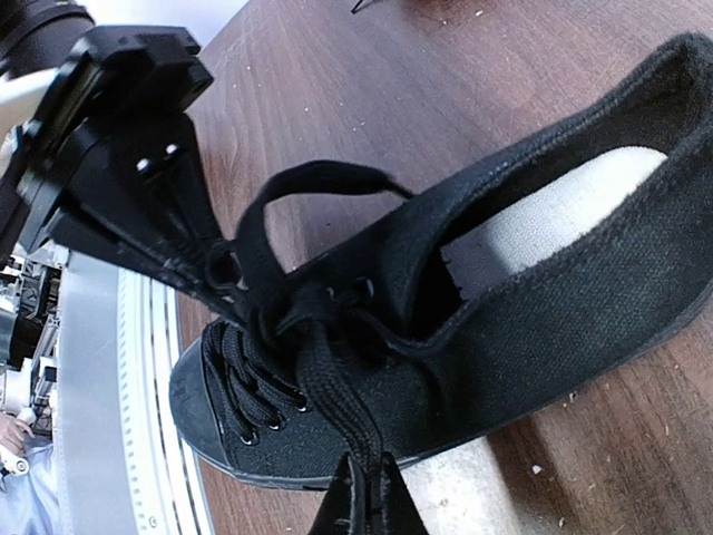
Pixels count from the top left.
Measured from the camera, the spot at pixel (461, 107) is 16.4 cm away.
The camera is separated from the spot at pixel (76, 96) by 8.6 cm.
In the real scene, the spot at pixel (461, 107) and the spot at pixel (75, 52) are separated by 15.9 cm, point to point.
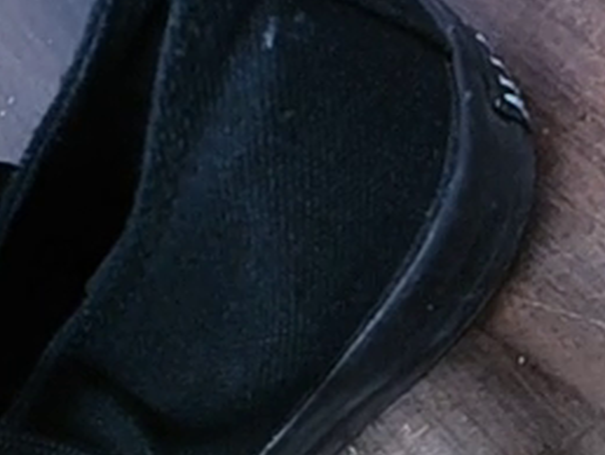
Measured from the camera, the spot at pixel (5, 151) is 24.0 cm away.
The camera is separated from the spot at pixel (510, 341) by 13.1 cm.
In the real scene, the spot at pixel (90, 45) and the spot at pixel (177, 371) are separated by 5.0 cm, point to point.
